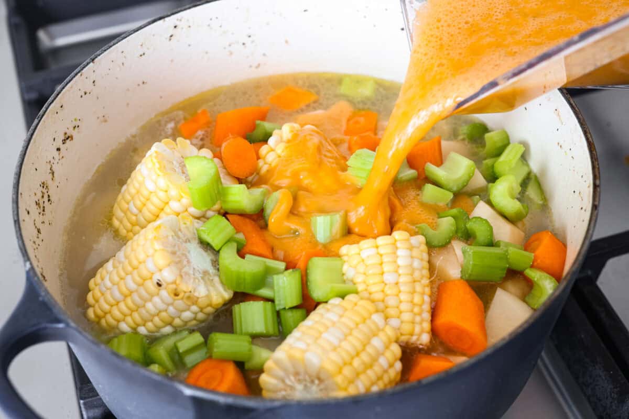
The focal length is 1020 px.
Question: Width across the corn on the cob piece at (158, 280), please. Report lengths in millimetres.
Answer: 44 millimetres.

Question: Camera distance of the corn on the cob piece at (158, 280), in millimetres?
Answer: 432 millimetres.

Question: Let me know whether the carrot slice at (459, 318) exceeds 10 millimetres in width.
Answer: Yep.

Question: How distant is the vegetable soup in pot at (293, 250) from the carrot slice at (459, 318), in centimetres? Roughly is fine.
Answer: 9 centimetres.

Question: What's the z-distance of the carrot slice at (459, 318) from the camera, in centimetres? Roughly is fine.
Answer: 43 centimetres.

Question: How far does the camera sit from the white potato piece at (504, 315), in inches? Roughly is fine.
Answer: 18 inches.

